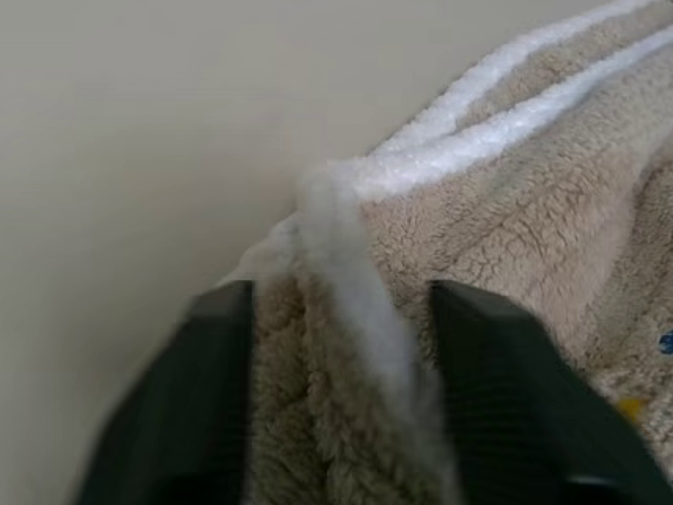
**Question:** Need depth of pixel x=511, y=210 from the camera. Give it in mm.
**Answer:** 118 millimeters.

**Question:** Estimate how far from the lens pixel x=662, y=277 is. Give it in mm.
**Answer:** 121 millimeters.

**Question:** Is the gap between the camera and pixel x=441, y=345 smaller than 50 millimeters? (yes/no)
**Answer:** No.

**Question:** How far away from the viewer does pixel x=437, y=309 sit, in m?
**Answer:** 0.090 meters.

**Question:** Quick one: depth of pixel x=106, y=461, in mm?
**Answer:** 66 millimeters.

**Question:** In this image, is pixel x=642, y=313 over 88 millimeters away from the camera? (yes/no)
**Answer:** Yes.

